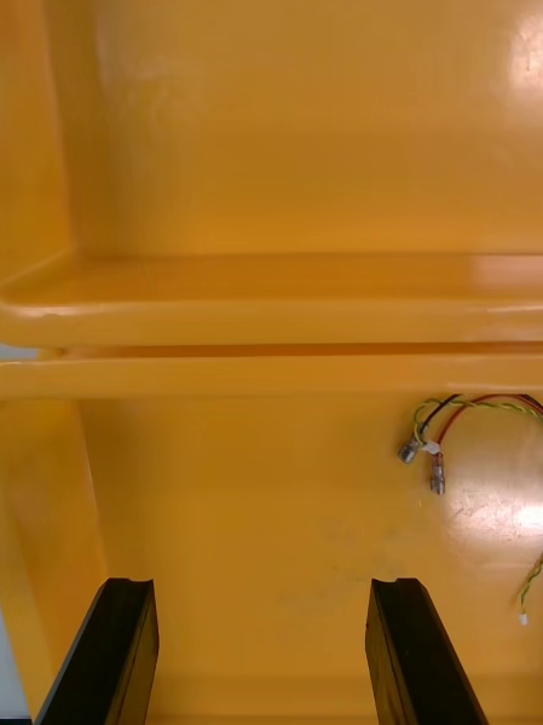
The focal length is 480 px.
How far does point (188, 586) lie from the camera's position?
10.92 inches

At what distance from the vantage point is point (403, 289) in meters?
0.165

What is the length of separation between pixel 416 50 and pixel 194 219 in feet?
0.358

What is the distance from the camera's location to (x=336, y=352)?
161mm

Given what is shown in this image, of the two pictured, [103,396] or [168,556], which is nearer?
[103,396]

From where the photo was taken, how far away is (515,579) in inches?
10.94

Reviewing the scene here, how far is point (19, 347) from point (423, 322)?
0.451ft

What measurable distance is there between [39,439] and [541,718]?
36.9 cm

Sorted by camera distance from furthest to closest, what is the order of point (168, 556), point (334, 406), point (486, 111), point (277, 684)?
point (277, 684), point (168, 556), point (334, 406), point (486, 111)

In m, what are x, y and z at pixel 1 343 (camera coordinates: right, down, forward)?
(-0.089, -0.006, 0.156)

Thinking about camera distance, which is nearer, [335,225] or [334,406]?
[335,225]

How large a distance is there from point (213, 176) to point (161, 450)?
0.136m

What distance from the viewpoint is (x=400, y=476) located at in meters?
0.251

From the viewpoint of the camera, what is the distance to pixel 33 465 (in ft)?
0.632

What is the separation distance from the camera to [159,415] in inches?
9.36

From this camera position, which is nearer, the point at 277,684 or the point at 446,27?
the point at 446,27

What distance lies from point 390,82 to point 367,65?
0.011 meters

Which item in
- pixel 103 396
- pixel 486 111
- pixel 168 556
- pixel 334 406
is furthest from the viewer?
pixel 168 556

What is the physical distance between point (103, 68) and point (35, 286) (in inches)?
3.62

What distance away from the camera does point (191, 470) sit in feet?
0.817

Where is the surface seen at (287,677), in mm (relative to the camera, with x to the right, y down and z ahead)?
(10, 204, 306)

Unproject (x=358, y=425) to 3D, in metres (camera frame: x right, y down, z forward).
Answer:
(0.044, 0.032, 0.241)

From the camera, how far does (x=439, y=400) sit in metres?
0.235
